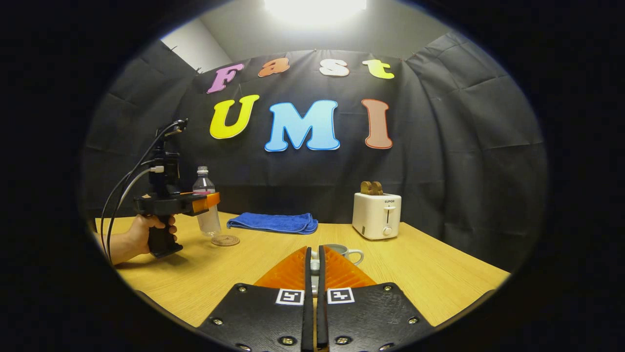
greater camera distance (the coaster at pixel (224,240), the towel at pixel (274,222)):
The towel
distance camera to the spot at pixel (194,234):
36cm
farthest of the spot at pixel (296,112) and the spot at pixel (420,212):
The spot at pixel (296,112)
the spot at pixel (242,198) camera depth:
71cm
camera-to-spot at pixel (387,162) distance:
67cm
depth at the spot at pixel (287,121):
70cm
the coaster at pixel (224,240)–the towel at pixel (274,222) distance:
23cm
